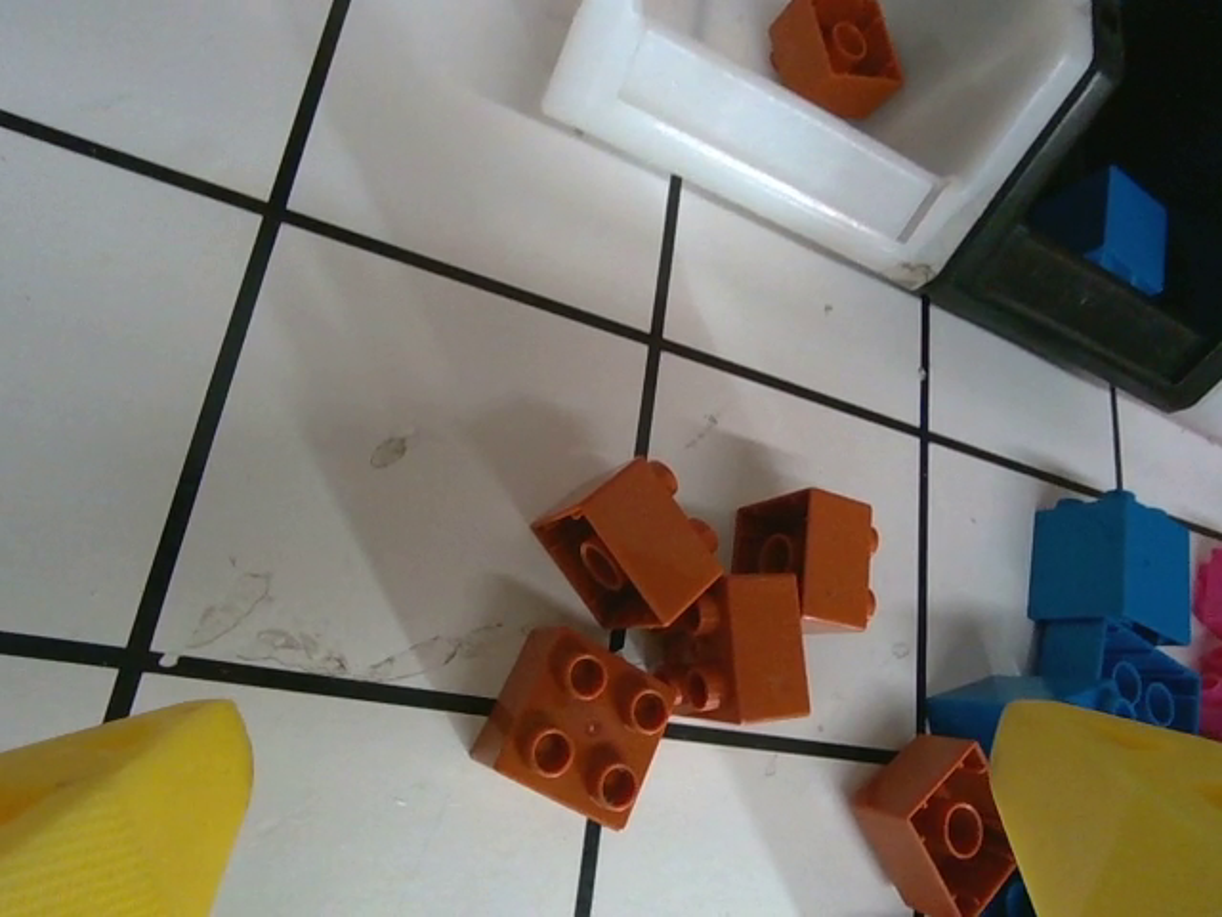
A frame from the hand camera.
**Question:** Is the blue lego at (1110, 558)'s pixel x-coordinate less than half the image width?
**Answer:** no

**Question:** If a cover slid in from the right edge of the image, would the orange-brown lego at (579, 717) be hidden before or after the blue lego at (1110, 558)?
**Answer:** after

